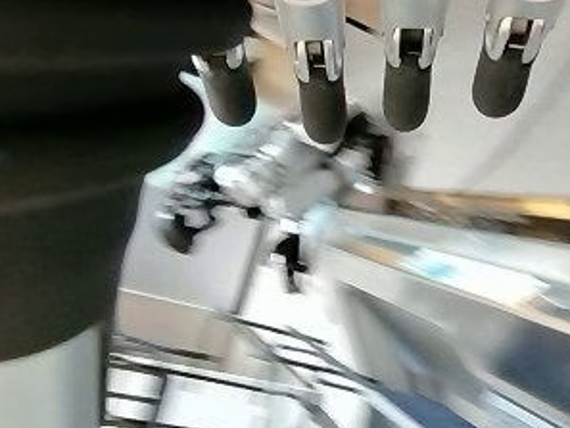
Prompt: At what distance from the camera does the surface at x=329, y=64 appear? Use inches. Number only.
Response: 7.1

Prompt: Please tell me the depth of the surface at x=102, y=346 as seen from the camera. Use inches. Number only.
Response: 3.4

Prompt: What's the z-distance of the surface at x=64, y=286 from the camera? Use inches. Number only.
Response: 2.8

Prompt: depth of the surface at x=106, y=190
Use inches. Number only.
Response: 2.6

Prompt: Can you tell how far the surface at x=31, y=304 is from the camera? Use inches. Number only.
Response: 2.7

